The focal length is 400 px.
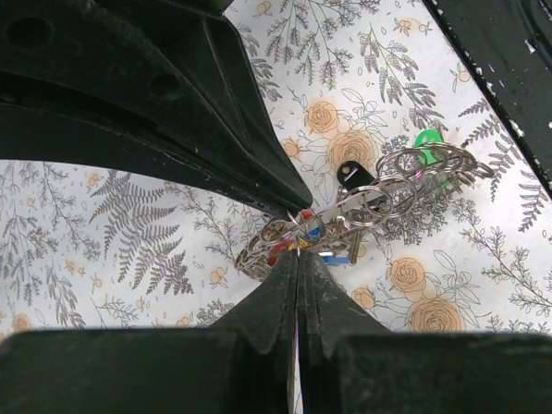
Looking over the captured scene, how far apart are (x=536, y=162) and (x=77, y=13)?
0.292m

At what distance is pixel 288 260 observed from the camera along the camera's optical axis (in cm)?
12.9

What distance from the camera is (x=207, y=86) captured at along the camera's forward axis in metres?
0.138

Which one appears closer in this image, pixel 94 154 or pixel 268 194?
pixel 94 154

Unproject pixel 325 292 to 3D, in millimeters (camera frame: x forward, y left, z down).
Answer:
(98, -12, 21)

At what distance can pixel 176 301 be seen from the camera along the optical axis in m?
0.383

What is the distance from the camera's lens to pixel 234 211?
363 millimetres

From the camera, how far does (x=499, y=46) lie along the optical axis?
280mm

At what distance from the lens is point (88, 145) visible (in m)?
0.112

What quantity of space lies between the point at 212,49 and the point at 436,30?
0.775ft

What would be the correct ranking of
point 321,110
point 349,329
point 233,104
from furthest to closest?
point 321,110 → point 233,104 → point 349,329

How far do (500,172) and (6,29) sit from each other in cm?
29.2

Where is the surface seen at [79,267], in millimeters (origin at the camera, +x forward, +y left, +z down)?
(435, 207, 64)

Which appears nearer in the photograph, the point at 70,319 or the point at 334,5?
the point at 334,5

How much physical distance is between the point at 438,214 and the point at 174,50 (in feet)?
0.751

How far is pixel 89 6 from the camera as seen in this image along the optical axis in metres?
0.080

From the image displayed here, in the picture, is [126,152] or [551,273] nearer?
[126,152]

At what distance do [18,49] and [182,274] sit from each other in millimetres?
320

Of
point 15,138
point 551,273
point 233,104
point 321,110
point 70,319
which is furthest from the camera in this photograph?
point 70,319

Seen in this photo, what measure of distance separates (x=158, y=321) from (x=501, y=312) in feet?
0.987

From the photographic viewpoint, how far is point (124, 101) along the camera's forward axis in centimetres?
10.4

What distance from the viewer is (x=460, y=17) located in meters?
0.292

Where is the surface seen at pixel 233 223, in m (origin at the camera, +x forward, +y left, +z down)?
(0.363, 0.037, 0.015)
